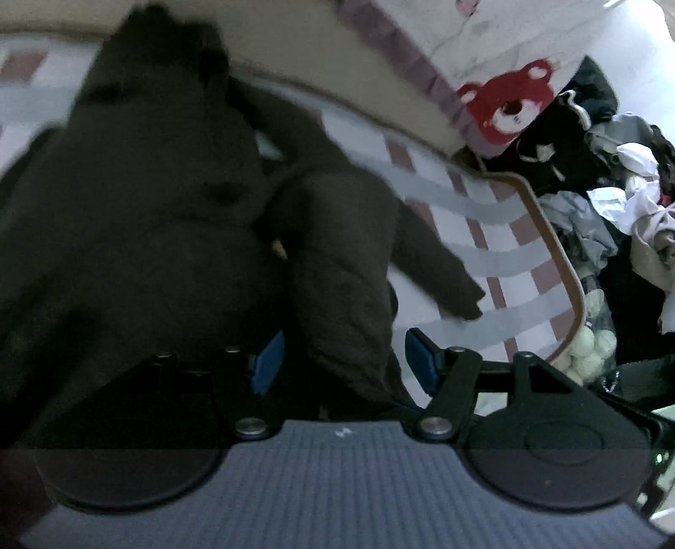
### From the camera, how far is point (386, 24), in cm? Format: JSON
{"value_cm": 31.7}

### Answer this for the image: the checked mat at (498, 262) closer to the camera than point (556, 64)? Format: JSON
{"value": false}

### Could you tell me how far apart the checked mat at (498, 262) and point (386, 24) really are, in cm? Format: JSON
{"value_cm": 58.6}

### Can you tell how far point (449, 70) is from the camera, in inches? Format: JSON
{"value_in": 15.5}

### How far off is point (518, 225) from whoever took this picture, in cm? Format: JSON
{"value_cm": 71.1}

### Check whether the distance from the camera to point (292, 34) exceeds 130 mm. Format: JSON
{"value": true}

